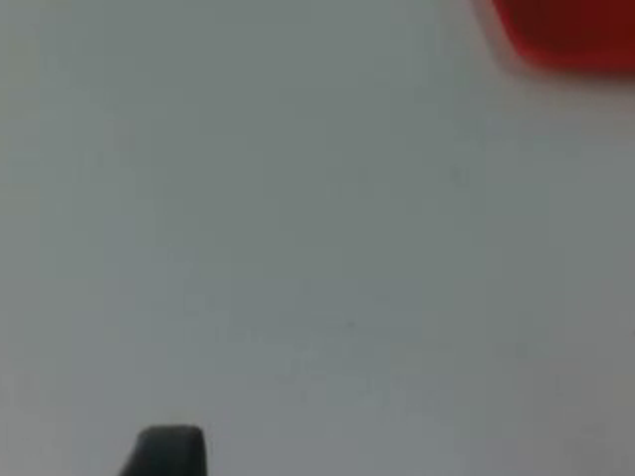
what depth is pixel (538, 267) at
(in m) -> Depth: 0.473 m.
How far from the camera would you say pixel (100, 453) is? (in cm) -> Depth: 42.5 cm.
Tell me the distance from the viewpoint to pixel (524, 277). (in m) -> 0.471 m from the camera.
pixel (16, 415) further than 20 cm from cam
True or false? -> True
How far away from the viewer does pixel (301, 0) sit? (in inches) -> About 22.1 in from the camera.
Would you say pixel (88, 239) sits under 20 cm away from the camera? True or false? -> False
